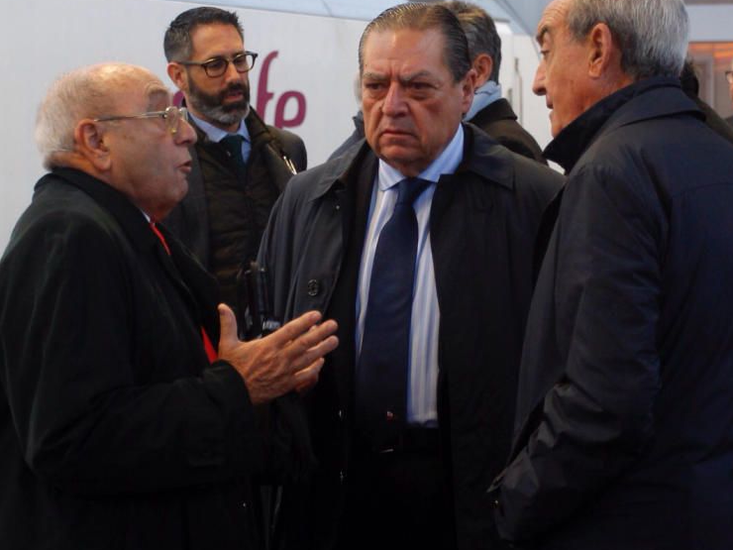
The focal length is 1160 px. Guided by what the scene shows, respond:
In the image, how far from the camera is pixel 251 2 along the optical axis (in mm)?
6858

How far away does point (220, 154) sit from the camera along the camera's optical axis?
369cm

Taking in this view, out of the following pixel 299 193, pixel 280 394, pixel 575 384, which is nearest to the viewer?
pixel 575 384

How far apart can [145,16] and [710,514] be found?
504cm

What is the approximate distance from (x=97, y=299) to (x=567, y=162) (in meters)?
0.86

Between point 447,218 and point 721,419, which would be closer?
point 721,419

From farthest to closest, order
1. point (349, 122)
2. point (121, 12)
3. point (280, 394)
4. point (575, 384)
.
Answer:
point (349, 122)
point (121, 12)
point (280, 394)
point (575, 384)

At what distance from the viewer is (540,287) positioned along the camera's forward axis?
195cm

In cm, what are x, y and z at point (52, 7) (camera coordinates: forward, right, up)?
(573, -154, 131)

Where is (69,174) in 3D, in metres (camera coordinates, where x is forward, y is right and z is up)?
(2.18, -0.55, 0.19)

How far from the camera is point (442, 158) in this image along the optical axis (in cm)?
258

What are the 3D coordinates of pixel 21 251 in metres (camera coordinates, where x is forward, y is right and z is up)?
(2.02, -0.60, 0.04)

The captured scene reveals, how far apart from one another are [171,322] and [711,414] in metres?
0.96

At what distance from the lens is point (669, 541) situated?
1834mm

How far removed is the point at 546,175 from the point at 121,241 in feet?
3.38

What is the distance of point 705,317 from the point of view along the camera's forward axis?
1839mm

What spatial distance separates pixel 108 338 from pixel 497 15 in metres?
7.86

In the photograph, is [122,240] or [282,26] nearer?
[122,240]

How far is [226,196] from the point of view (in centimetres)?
364

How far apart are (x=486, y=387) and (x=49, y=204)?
0.94 meters

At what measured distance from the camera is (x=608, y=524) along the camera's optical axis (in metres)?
1.85

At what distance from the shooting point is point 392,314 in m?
2.46

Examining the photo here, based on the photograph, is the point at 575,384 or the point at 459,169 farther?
the point at 459,169
